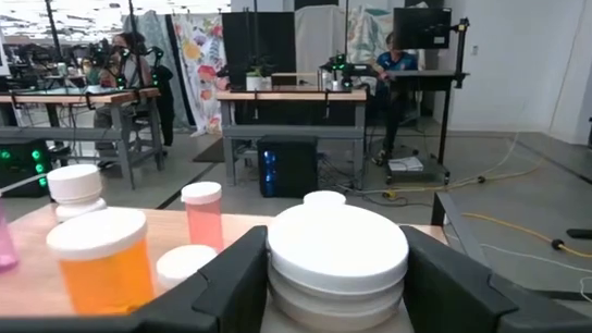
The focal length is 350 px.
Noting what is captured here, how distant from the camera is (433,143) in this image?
382.3 cm

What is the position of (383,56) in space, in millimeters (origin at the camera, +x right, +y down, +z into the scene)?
(838, -1053, 3418)

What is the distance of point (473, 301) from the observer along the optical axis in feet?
0.210

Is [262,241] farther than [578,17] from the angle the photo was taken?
No

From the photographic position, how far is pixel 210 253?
0.563 ft

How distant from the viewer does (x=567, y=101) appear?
13.163ft

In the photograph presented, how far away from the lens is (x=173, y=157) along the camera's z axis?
382.1 centimetres

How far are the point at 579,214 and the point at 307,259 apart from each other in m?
2.907

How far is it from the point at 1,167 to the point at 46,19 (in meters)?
1.813

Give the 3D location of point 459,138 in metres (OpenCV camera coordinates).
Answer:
(1.980, -0.334, 4.271)

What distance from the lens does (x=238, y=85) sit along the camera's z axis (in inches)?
129.26

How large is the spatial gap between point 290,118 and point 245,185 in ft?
2.325

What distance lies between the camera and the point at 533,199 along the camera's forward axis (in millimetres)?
2560

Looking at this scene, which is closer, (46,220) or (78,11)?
(46,220)

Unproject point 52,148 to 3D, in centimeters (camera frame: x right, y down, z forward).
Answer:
(-217.4, -15.9, 320.0)

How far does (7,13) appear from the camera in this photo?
145.37 inches

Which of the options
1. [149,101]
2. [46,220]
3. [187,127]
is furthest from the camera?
[187,127]

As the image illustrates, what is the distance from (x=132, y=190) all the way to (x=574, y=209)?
3309mm

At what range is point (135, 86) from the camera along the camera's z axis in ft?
10.855

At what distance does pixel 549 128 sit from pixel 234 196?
3971 mm

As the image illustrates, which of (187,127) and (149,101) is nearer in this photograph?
(149,101)

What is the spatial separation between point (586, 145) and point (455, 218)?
187.33 inches

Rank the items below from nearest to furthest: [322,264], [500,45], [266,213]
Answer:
[322,264]
[266,213]
[500,45]
